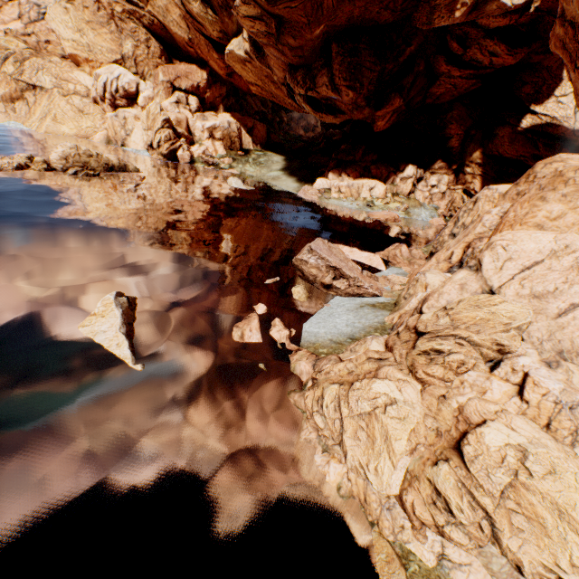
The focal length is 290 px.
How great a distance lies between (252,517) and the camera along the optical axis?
6.04m

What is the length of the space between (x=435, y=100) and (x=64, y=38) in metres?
74.3

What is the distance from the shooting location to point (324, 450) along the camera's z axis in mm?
7512

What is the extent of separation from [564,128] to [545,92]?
537 centimetres

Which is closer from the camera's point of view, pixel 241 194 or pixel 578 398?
pixel 578 398

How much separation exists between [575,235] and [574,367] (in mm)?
3335

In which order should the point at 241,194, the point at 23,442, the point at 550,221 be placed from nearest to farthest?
1. the point at 23,442
2. the point at 550,221
3. the point at 241,194

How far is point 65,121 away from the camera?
5678cm

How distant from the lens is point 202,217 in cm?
2416

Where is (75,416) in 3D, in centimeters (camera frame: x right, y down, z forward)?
(-538, 320, 729)

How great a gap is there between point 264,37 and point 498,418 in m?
41.6

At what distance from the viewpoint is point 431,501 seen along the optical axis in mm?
5461

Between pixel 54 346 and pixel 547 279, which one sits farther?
pixel 54 346

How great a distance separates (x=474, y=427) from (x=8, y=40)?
96.1 metres

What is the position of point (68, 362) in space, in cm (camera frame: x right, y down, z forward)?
(-667, 220, 873)

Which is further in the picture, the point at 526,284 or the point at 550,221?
the point at 550,221

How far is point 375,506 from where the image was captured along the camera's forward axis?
20.5ft

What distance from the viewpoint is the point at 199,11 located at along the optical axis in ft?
140

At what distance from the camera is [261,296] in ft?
46.7

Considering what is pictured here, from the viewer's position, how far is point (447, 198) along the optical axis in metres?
44.4

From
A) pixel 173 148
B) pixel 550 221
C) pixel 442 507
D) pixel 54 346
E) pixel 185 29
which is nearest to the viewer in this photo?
pixel 442 507

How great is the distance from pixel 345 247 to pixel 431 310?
44.8ft

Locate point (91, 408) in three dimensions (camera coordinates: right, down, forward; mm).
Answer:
(-5156, 3103, 7551)
